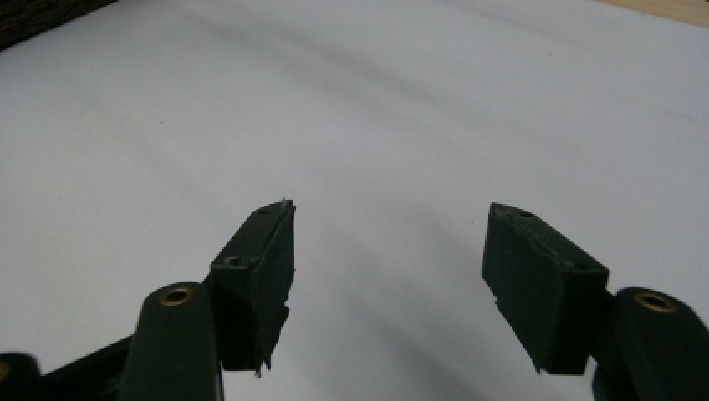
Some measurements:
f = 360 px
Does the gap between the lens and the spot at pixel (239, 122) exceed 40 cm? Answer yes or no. No.
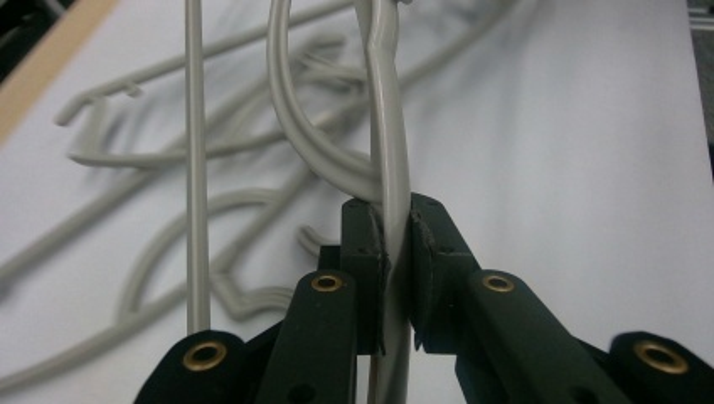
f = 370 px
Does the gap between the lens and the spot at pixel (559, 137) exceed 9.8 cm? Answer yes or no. Yes.
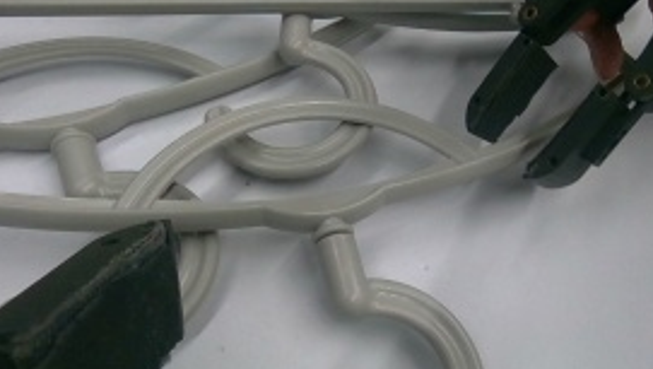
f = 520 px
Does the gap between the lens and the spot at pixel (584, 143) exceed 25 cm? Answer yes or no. No.
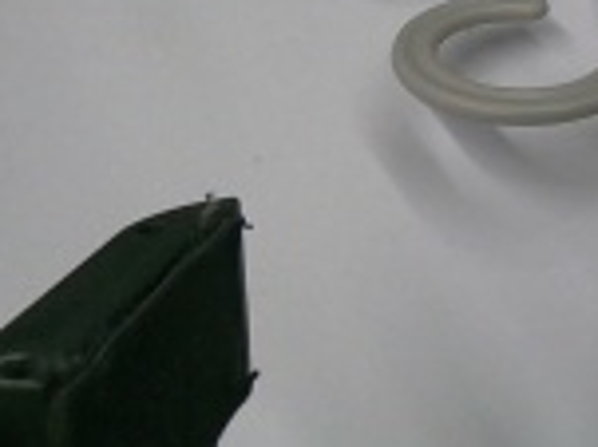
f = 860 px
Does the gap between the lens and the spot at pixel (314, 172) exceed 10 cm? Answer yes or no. Yes.
